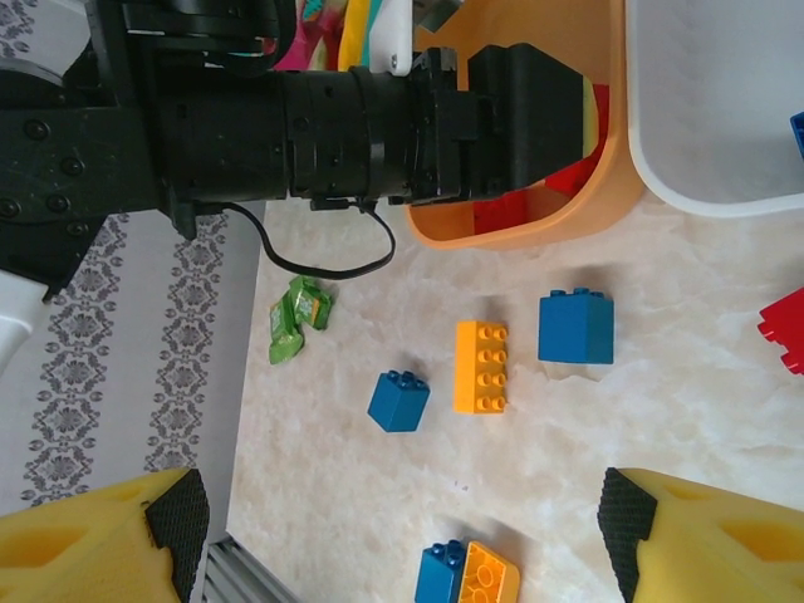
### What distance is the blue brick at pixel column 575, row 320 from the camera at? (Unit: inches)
11.1 in

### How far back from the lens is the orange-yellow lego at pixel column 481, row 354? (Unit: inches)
13.2 in

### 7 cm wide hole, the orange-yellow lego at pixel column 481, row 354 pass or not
yes

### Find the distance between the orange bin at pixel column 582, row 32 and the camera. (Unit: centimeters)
33.4 cm

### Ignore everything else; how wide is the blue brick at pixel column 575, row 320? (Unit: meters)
0.043 m

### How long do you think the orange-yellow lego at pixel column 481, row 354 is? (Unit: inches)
2.4 in

